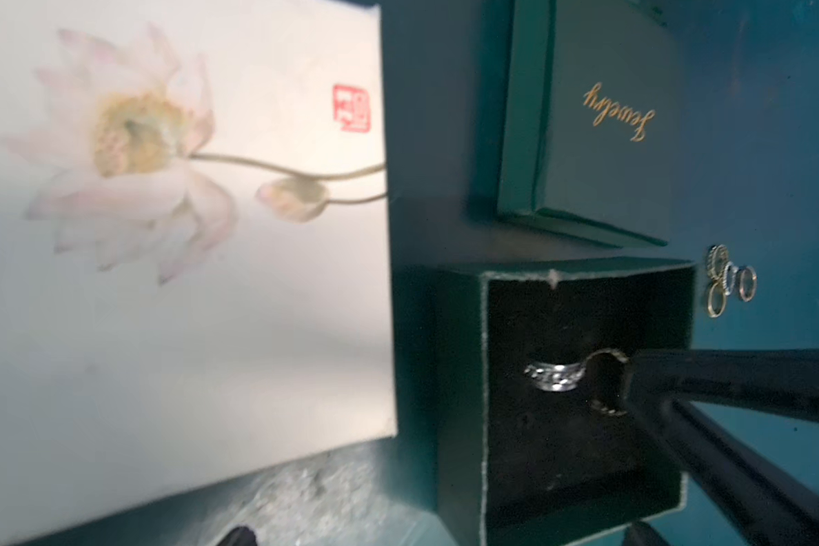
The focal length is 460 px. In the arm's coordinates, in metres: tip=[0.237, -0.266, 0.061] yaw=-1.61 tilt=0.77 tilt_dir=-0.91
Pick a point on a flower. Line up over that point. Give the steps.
Flower: pixel (128, 203)
Spot straight below the gripper: (341, 447)
Gap right in the image ≈ -0.052 m
Gap up in the image ≈ 0.060 m
Image right, in the arm's axes = (cos(yaw), sin(yaw)) = (cos(-1.61), sin(-1.61)) = (-0.039, -0.999)
Image up, in the arm's axes = (-sin(yaw), cos(yaw)) = (0.999, -0.039)
Move = gap right × image right + gap up × image up = -0.052 × (-0.039, -0.999) + 0.060 × (0.999, -0.039) = (0.062, 0.050) m
New position = tip + move = (0.237, -0.266) + (0.062, 0.050) = (0.299, -0.216) m
Distance to move = √(0.062² + 0.050²) = 0.080 m
Lined up before the move (within 0.02 m)? 0.080 ≥ 0.02, so no
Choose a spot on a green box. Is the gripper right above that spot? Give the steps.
Green box: pixel (593, 73)
Spot straight below the gripper: (341, 447)
Gap right in the image ≈ 0.082 m
Gap up in the image ≈ 0.111 m
Image right, in the arm's axes = (cos(yaw), sin(yaw)) = (cos(-1.61), sin(-1.61)) = (-0.039, -0.999)
Image up, in the arm's axes = (-sin(yaw), cos(yaw)) = (0.999, -0.039)
Move = gap right × image right + gap up × image up = 0.082 × (-0.039, -0.999) + 0.111 × (0.999, -0.039) = (0.108, -0.086) m
New position = tip + move = (0.237, -0.266) + (0.108, -0.086) = (0.345, -0.352) m
Distance to move = √(0.108² + (-0.086)²) = 0.138 m
Lined up (within 0.02 m)? 0.138 ≥ 0.02, so no
